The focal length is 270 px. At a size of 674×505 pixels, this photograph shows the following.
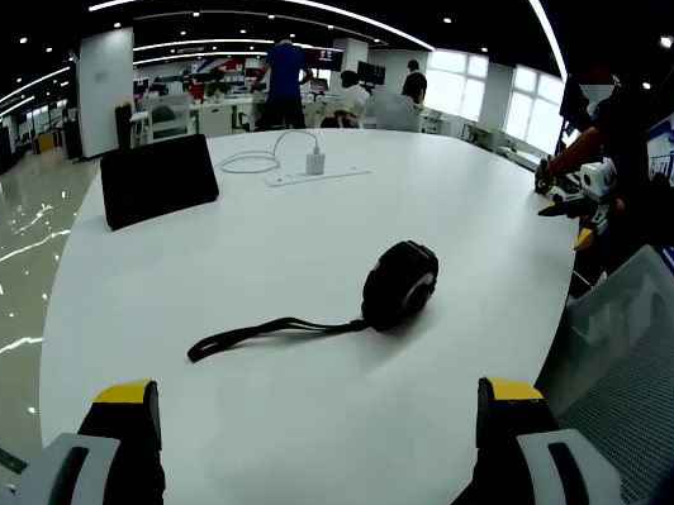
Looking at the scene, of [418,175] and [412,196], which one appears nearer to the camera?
[412,196]

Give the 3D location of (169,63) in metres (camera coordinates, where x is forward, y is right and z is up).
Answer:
(4.369, -4.027, 4.592)

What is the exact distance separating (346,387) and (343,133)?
1203 millimetres

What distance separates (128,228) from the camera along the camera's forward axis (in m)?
0.375

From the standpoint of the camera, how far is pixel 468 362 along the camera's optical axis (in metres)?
0.250

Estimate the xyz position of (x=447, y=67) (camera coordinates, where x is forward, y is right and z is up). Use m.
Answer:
(4.919, 2.677, 4.399)

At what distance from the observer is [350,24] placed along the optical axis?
14.467ft

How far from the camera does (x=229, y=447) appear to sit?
15.8 cm

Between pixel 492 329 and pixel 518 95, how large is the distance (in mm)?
6125

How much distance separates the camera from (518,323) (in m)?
0.301

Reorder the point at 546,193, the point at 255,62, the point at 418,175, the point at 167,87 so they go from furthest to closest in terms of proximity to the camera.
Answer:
the point at 255,62 > the point at 167,87 > the point at 546,193 > the point at 418,175

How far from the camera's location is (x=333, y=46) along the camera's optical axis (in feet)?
18.477

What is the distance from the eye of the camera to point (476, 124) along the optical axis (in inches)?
187.71

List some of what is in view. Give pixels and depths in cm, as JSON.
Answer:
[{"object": "black round-cased tape measure", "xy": [399, 284], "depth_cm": 24.5}, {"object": "white tabletop", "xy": [321, 204], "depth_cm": 51.3}]

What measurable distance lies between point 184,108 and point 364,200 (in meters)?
2.860

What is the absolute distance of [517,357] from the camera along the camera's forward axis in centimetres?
25.4

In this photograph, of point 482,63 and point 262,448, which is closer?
point 262,448

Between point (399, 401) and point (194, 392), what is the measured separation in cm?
18.3
